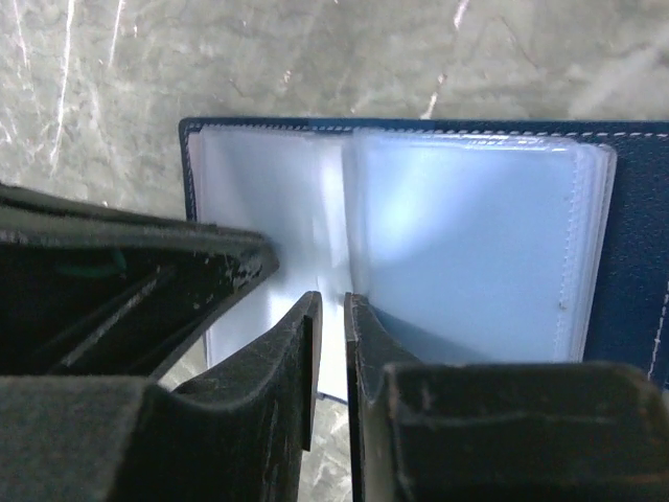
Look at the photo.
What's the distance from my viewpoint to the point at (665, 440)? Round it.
3 centimeters
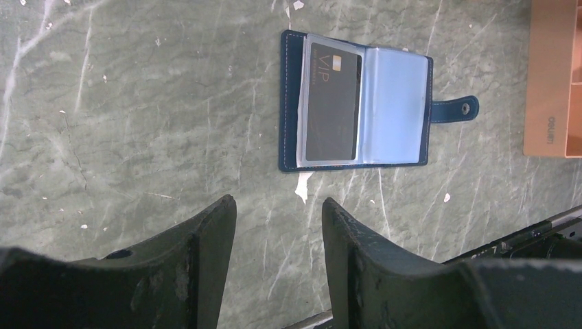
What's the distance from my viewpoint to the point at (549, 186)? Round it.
41 centimeters
